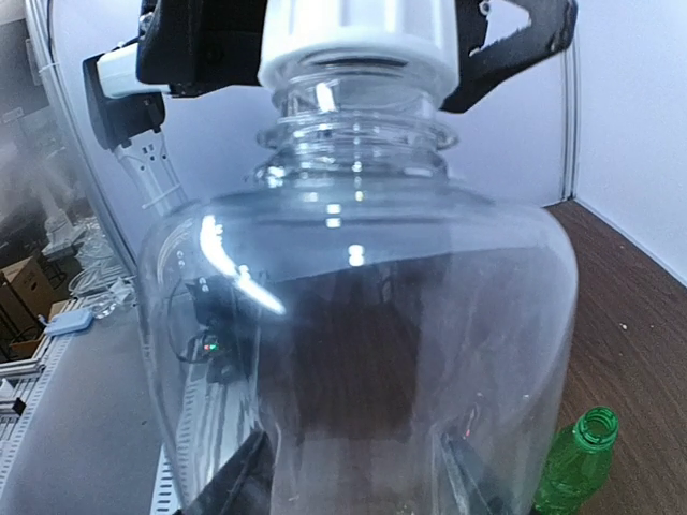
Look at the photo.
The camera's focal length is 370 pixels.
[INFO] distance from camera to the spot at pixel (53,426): 17 inches
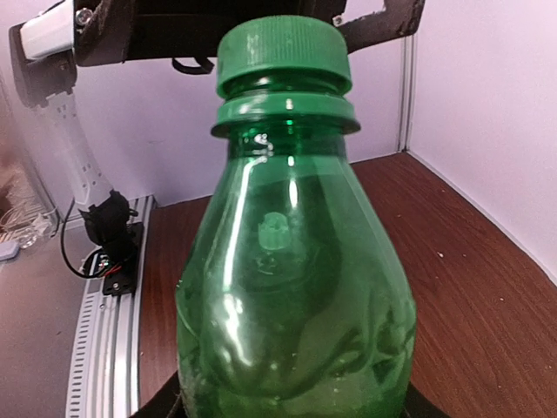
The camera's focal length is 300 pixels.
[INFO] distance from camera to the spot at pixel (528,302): 14 inches
